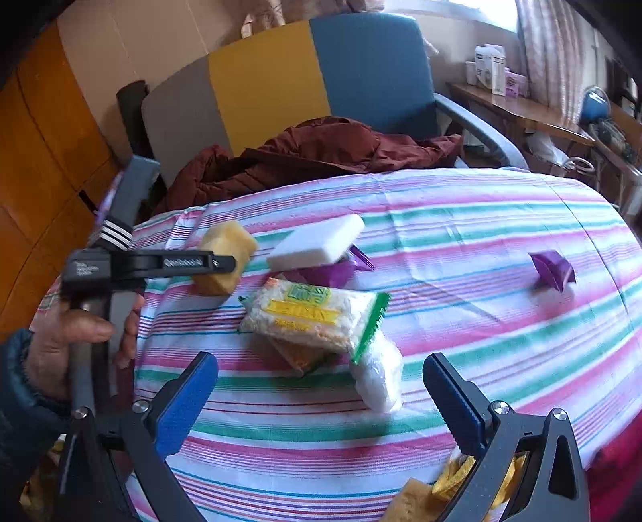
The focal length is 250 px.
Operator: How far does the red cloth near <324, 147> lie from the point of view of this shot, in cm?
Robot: Approximately 42cm.
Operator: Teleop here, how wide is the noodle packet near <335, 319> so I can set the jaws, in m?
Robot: My estimate is 0.05m.
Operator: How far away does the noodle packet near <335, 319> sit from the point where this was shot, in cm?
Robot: Its depth is about 17cm.
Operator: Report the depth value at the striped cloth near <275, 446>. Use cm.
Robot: Around 16cm.
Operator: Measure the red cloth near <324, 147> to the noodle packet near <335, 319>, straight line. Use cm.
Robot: approx 37cm
